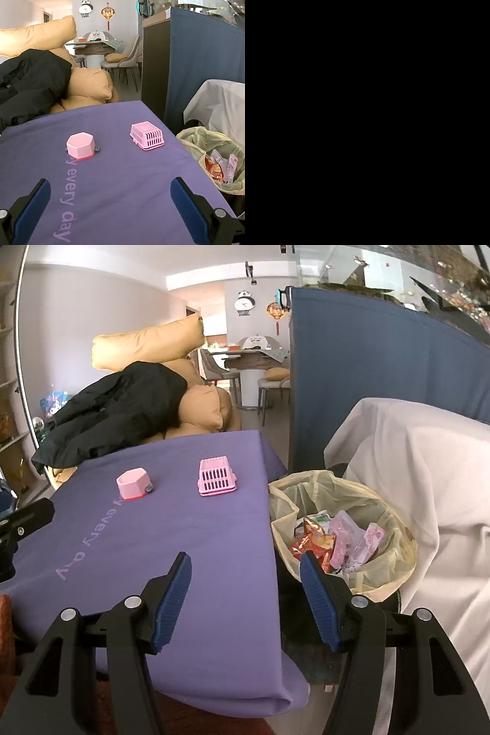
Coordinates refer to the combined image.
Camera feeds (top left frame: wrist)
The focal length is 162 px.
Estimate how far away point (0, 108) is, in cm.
50.2
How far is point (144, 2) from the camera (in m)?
0.659
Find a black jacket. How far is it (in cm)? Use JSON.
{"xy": [17, 88], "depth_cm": 64.1}
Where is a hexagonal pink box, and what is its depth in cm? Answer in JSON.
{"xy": [81, 146], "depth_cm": 34.9}
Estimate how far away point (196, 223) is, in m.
0.067
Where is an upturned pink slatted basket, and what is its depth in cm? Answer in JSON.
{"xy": [147, 136], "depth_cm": 36.3}
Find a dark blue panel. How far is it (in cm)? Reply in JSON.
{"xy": [216, 62], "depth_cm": 49.3}
